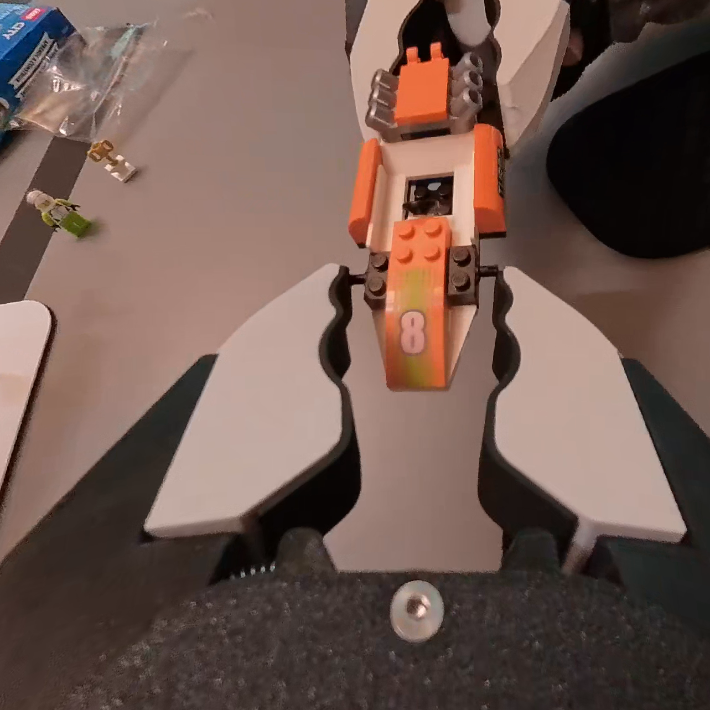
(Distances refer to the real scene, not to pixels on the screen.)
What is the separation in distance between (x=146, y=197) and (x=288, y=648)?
406mm

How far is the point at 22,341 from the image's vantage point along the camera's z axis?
36.1 cm

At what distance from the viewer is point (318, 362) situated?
92mm

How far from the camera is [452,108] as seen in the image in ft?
0.415

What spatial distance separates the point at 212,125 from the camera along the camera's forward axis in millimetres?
397

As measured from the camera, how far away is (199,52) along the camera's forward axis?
0.443 metres

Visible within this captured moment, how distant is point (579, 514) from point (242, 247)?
0.316 metres

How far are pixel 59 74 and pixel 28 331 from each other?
0.270m

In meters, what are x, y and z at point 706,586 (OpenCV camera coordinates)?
(0.044, 0.029, 0.053)

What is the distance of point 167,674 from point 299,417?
0.123ft

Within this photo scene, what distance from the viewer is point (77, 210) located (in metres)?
0.384

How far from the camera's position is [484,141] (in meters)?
0.123

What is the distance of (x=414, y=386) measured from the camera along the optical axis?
128 millimetres

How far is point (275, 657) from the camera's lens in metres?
0.051

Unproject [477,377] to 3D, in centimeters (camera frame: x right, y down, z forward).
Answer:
(7.4, 1.2, 25.5)

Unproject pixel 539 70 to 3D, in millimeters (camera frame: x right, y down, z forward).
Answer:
(62, -96, 131)
